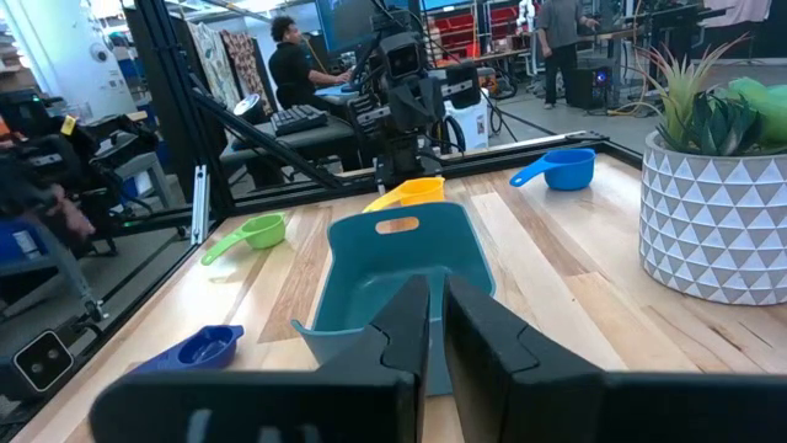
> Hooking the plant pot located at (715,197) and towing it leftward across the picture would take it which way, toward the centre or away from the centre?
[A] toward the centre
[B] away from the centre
A
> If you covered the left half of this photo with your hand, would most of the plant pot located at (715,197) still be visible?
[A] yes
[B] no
A
